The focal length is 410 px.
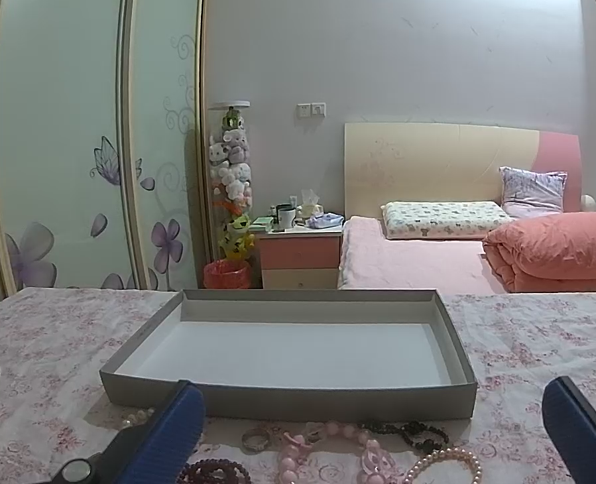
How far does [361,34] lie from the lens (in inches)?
85.44

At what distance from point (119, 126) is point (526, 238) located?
1.64m

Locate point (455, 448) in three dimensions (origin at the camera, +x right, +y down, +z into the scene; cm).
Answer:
(10.8, 14.7, 24.7)

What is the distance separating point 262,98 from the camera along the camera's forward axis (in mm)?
2341

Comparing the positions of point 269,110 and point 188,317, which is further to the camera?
point 269,110

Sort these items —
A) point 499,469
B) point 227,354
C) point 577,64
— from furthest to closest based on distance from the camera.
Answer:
point 577,64 > point 227,354 > point 499,469

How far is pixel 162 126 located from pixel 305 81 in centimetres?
88.1

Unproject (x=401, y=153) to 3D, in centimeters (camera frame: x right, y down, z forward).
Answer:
(57.6, -51.1, 223.6)

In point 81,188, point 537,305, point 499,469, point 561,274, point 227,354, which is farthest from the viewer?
point 81,188

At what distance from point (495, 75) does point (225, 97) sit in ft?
5.36

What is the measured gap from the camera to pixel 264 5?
220.7 centimetres

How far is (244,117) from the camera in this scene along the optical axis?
237.4 cm

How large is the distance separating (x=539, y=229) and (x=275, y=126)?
5.361 ft

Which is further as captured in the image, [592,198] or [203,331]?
[592,198]

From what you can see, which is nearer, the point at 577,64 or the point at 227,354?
the point at 227,354

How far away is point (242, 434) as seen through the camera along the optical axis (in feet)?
0.95

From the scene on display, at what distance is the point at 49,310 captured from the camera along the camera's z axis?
0.56 m

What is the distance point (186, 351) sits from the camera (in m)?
0.42

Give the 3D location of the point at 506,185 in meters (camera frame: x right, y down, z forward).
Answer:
(1.164, -0.337, 2.083)

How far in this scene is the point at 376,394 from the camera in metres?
0.28

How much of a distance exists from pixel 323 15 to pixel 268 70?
18.39 inches

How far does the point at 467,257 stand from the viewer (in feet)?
5.24

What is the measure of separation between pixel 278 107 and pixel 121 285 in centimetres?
135.2
